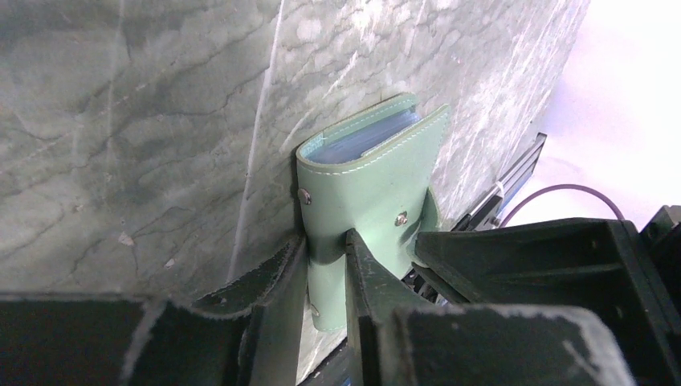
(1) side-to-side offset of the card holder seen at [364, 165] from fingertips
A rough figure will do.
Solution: Right: 15 millimetres.
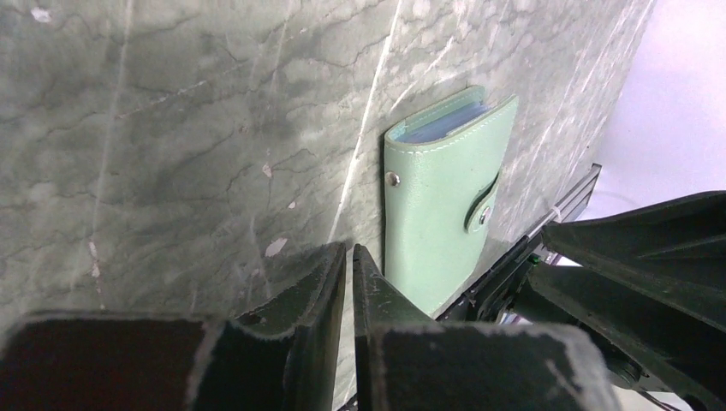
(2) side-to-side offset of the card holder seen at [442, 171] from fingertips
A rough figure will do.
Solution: Right: 37 millimetres.
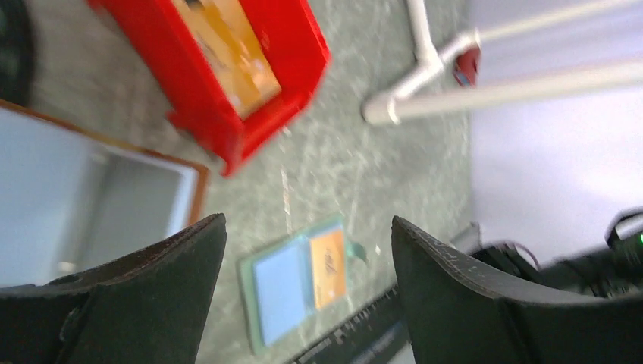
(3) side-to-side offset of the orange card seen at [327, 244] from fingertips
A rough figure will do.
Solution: Right: 13 millimetres.
